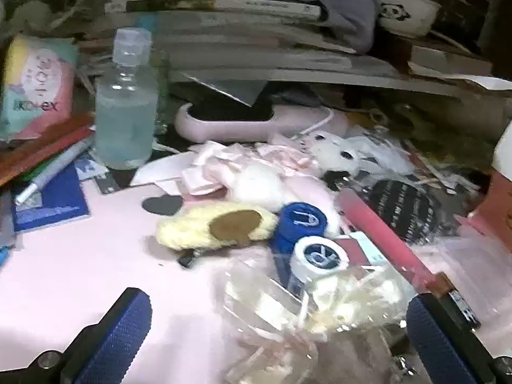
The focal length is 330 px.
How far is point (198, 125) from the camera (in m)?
0.28
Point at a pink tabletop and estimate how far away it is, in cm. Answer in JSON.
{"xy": [52, 292], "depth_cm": 13.5}
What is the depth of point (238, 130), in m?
0.30
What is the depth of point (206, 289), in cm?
16.6
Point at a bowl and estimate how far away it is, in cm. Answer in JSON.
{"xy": [409, 9], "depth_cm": 36.5}
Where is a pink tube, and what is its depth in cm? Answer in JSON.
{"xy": [388, 244], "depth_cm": 21.3}
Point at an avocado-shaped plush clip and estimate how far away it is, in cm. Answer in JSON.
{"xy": [217, 228], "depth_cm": 16.9}
